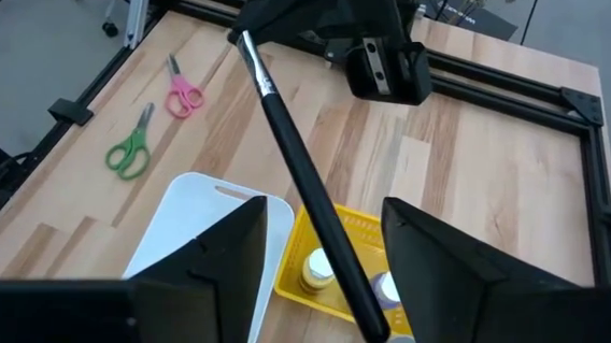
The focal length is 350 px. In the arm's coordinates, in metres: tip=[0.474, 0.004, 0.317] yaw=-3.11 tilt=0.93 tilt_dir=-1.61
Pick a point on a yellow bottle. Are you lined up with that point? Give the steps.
Yellow bottle: pixel (317, 277)
Where the gripper would land if lowered straight down: (274, 326)
Gap right in the picture ≈ 0.035 m
Gap up in the picture ≈ 0.032 m
Picture right, in the arm's axes = (cos(yaw), sin(yaw)) = (cos(-3.11), sin(-3.11)) = (-1.000, -0.032)
Picture up, in the arm's axes = (-sin(yaw), cos(yaw)) = (0.032, -1.000)
Move = gap right × picture right + gap up × picture up = 0.035 × (-1.000, -0.032) + 0.032 × (0.032, -1.000) = (-0.034, -0.033) m
New position = tip + move = (0.474, 0.004) + (-0.034, -0.033) = (0.440, -0.029) m
Distance to move = √((-0.034)² + (-0.033)²) = 0.047 m
Lined up (within 0.02 m)? 0.047 ≥ 0.02, so no
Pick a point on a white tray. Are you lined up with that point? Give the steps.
White tray: pixel (196, 204)
Where the gripper would land if lowered straight down: (274, 326)
Gap right in the picture ≈ -0.102 m
Gap up in the picture ≈ 0.132 m
Picture right, in the arm's axes = (cos(yaw), sin(yaw)) = (cos(-3.11), sin(-3.11)) = (-1.000, -0.032)
Picture up, in the arm's axes = (-sin(yaw), cos(yaw)) = (0.032, -1.000)
Move = gap right × picture right + gap up × picture up = -0.102 × (-1.000, -0.032) + 0.132 × (0.032, -1.000) = (0.106, -0.129) m
New position = tip + move = (0.474, 0.004) + (0.106, -0.129) = (0.580, -0.125) m
Distance to move = √(0.106² + (-0.129)²) = 0.167 m
Lined up (within 0.02 m)? 0.167 ≥ 0.02, so no
